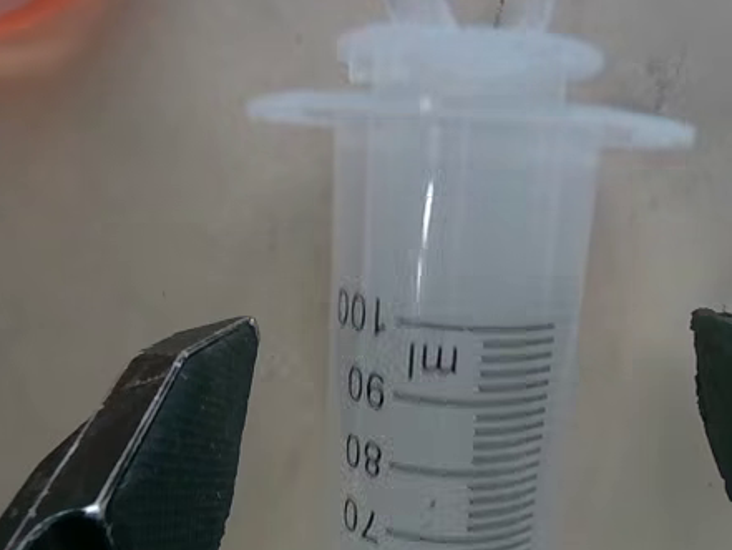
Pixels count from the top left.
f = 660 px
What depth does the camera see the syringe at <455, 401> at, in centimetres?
Roughly 8.6 centimetres from the viewpoint.

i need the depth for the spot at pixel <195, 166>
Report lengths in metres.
Approximately 0.121 metres.

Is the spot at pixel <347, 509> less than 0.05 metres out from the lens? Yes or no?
no

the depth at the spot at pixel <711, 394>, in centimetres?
That's 8.7 centimetres.

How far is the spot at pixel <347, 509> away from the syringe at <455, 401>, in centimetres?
Close to 2.3 centimetres.

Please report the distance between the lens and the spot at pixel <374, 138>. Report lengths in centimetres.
That's 8.7 centimetres.

